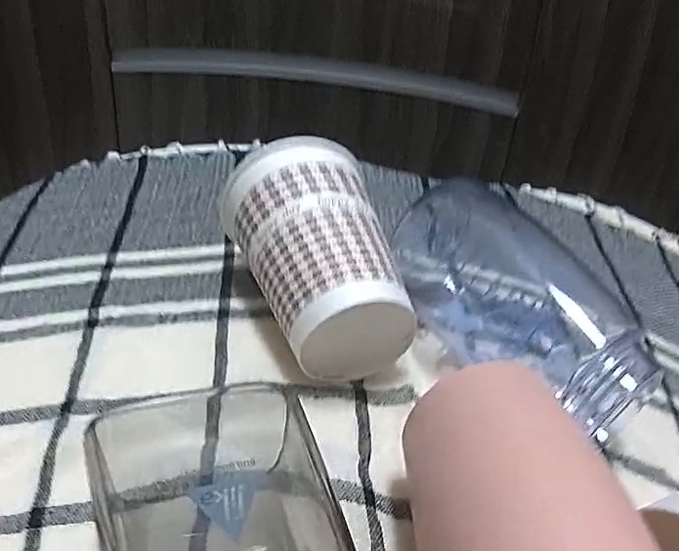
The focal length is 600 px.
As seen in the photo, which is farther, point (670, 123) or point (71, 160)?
point (71, 160)

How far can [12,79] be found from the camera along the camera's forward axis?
0.822 meters

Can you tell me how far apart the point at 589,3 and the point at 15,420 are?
87.2 centimetres

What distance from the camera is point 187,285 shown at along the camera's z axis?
0.294 m

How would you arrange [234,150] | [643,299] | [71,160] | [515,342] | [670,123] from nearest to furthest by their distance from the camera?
[515,342]
[643,299]
[234,150]
[670,123]
[71,160]

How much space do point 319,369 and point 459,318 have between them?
62 millimetres

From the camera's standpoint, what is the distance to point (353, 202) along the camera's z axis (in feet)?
0.857

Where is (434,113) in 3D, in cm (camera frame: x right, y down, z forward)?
(14.8, -24.3, 87.2)

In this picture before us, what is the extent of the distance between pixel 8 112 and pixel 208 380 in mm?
837

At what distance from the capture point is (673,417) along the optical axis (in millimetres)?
276

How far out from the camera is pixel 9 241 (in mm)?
309

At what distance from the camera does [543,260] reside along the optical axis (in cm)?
24.4

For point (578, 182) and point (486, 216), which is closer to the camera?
point (486, 216)

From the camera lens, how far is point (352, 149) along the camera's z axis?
913mm

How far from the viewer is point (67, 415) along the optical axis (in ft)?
0.707

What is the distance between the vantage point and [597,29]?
0.775 meters

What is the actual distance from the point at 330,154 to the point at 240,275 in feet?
0.258

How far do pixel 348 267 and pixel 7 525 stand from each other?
0.523ft

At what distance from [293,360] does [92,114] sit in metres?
0.766

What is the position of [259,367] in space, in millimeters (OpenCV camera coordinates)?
(-34, 40, 254)

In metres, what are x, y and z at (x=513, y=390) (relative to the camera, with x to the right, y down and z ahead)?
(0.055, 0.033, 0.181)

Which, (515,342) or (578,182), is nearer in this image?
(515,342)

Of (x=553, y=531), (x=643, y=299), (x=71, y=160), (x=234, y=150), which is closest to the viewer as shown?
(x=553, y=531)
